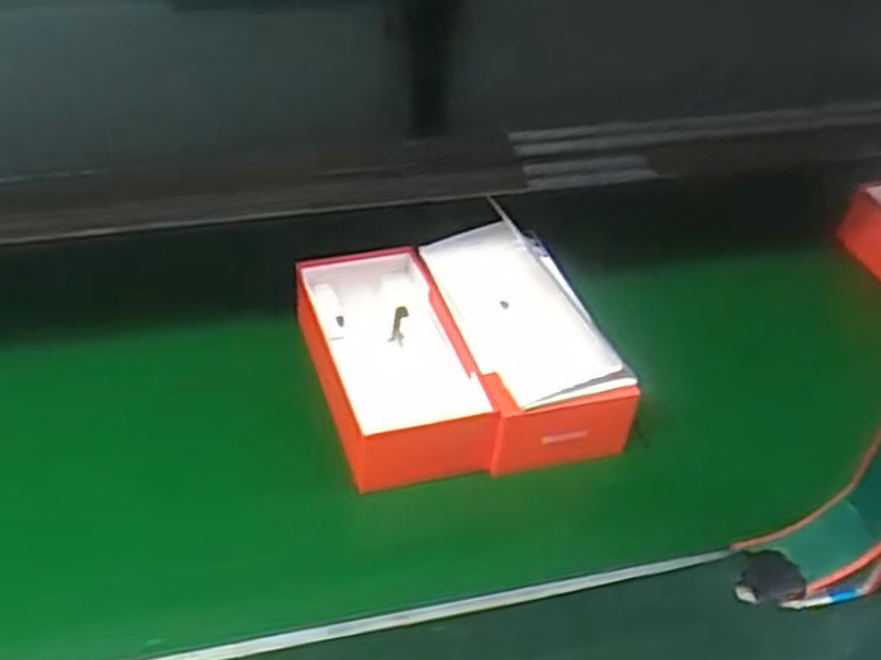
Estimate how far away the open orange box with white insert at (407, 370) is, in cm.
65.2
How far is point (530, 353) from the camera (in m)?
0.62
